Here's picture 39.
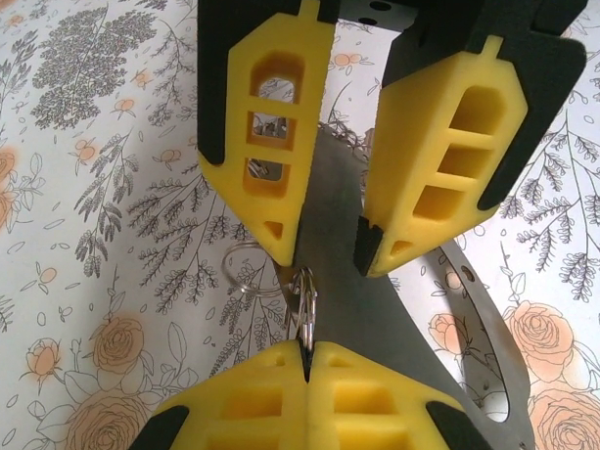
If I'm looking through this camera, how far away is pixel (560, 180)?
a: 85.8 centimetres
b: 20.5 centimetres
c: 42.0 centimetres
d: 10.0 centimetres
b
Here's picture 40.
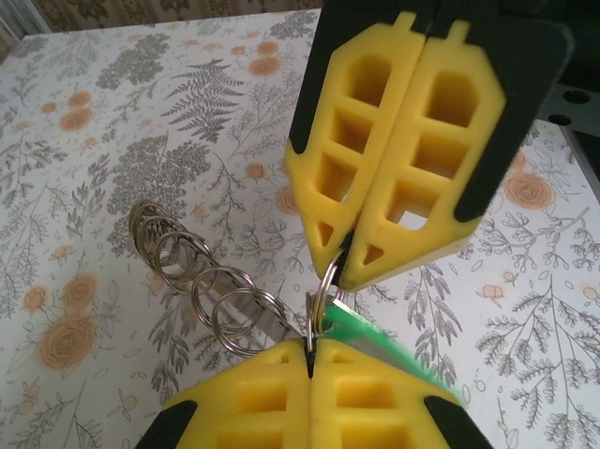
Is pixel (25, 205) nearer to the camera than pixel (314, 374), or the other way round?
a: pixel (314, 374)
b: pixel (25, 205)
a
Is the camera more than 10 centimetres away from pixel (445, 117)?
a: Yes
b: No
b
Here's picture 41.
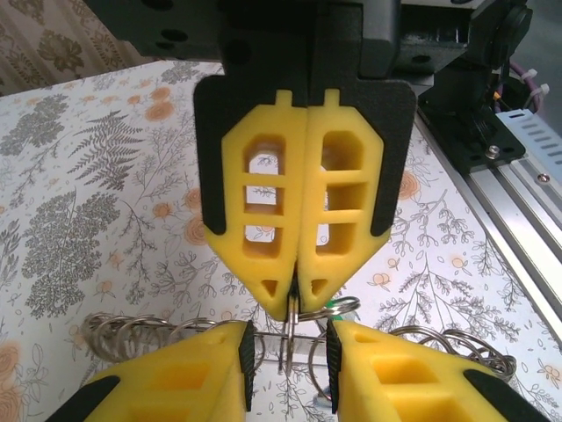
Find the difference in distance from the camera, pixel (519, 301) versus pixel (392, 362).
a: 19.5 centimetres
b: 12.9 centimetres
a
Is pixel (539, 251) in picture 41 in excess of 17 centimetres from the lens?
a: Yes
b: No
a
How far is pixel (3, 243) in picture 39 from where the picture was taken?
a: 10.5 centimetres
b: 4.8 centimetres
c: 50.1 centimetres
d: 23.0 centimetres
d
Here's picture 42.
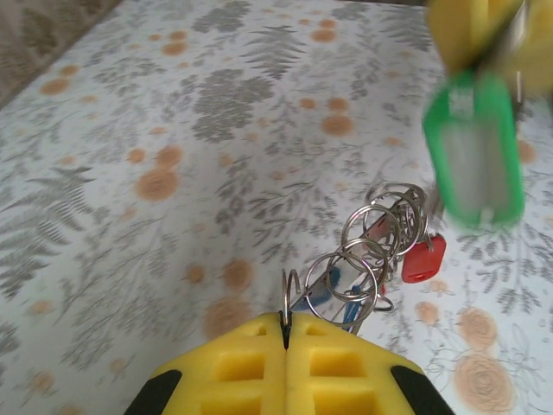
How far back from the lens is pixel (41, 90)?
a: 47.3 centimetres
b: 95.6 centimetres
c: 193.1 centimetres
a
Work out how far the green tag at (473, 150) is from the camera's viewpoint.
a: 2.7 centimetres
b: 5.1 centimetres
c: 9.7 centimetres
c
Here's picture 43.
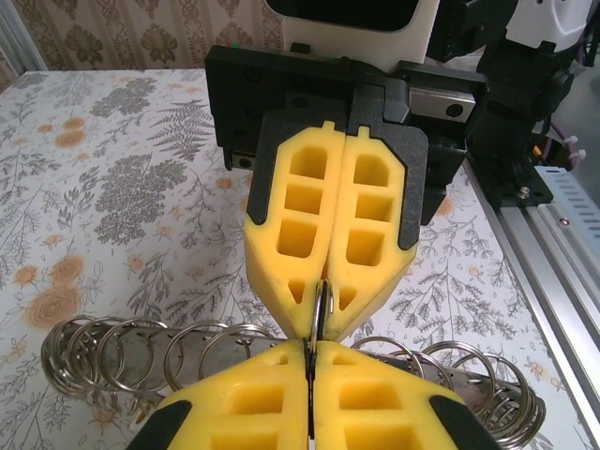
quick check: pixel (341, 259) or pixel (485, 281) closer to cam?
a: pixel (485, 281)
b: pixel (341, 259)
b
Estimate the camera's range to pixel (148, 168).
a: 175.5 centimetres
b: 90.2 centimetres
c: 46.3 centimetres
c
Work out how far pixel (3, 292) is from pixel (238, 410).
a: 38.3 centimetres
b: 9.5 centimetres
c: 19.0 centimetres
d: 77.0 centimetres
a
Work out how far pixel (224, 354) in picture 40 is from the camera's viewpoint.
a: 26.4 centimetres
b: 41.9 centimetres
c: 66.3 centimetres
a
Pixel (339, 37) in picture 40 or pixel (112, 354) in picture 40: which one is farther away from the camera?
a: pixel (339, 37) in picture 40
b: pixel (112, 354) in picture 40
b
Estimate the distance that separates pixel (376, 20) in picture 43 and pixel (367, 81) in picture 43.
1.8 centimetres
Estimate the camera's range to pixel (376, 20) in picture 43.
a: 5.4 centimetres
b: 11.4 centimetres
b
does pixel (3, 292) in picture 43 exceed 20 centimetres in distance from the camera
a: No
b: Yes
b
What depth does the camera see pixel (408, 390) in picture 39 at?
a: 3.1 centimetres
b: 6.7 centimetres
b
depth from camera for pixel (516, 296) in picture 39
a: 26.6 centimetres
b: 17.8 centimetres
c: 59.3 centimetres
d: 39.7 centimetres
b
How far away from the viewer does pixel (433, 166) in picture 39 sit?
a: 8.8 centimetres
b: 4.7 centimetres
a
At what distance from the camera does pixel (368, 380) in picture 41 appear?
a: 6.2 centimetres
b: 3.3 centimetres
a
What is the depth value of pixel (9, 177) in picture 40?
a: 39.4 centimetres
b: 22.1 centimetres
a
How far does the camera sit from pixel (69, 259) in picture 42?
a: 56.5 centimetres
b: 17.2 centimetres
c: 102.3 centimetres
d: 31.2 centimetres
d
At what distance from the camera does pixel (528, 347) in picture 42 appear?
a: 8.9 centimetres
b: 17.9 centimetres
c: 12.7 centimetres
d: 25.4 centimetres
d
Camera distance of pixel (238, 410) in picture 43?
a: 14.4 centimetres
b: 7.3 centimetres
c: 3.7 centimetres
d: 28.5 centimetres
b
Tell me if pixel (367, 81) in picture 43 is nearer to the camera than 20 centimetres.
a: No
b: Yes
b
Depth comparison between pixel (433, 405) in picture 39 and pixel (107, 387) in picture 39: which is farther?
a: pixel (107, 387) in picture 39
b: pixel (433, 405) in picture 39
a
